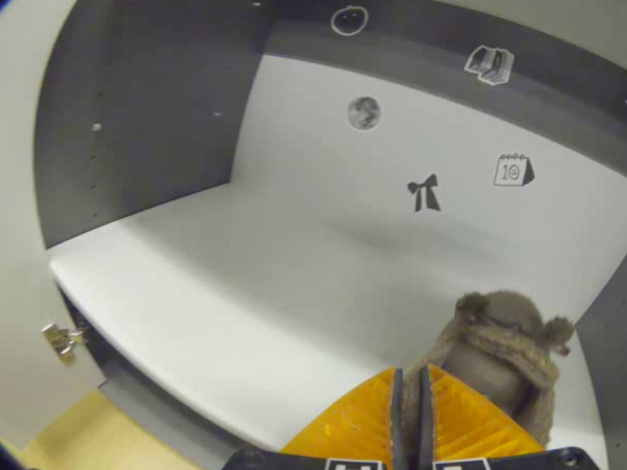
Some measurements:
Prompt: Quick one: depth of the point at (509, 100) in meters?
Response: It's 0.260 m away.

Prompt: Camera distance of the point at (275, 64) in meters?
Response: Somewhere near 0.366 m.

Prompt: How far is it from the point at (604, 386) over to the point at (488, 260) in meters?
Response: 0.205 m or so.

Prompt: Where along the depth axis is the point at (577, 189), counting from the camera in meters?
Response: 0.253 m from the camera.

